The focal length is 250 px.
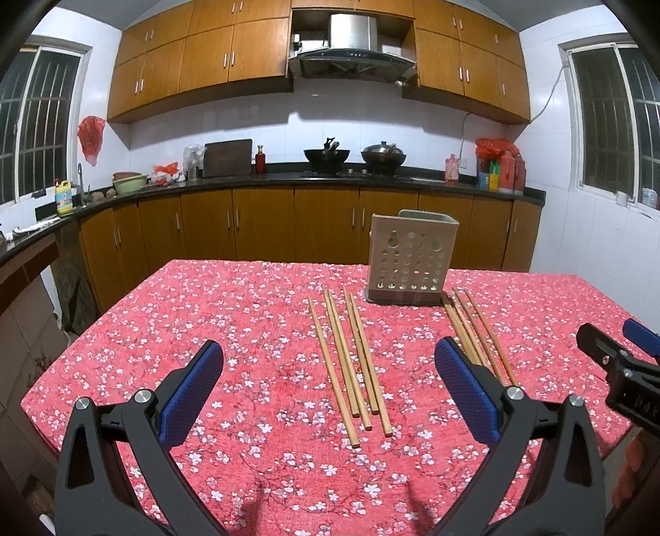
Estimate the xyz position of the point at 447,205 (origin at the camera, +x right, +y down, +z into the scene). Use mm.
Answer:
(757, -397, 1477)

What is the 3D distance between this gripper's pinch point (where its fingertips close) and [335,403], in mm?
134

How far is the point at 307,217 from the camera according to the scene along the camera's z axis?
4.836ft

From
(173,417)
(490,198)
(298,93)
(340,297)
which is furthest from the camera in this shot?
(298,93)

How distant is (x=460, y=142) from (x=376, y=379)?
2.27 meters

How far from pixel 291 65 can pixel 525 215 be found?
2034 millimetres

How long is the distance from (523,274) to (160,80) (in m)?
2.39

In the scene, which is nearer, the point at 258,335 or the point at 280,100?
the point at 258,335

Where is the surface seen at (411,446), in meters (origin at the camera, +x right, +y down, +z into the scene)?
(0.071, 0.155, 0.172)

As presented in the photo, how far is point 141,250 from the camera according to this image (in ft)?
4.72

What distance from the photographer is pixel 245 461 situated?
0.15 meters

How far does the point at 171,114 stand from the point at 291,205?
1.55 m

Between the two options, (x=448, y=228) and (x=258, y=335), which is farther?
(x=448, y=228)

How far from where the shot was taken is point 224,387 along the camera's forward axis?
0.752 feet

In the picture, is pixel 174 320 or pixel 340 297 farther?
pixel 340 297

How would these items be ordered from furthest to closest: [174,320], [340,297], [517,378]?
[340,297]
[174,320]
[517,378]

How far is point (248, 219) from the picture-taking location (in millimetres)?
1460

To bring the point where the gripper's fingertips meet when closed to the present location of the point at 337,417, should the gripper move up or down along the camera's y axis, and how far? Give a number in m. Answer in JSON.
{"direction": "down", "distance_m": 0.104}

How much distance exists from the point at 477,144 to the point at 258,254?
6.680ft

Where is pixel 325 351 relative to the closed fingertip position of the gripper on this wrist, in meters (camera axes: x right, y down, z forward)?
(-0.004, 0.064, 0.157)

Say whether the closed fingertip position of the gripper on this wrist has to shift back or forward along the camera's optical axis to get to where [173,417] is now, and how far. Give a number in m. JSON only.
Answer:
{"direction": "back", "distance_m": 0.068}

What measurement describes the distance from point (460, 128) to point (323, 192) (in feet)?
4.78

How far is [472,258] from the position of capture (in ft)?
5.33

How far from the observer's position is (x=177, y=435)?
6.1 centimetres

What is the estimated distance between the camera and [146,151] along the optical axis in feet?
5.64

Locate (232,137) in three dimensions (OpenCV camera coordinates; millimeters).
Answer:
(-783, -1057, 1758)

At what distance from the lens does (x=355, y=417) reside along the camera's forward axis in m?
0.21
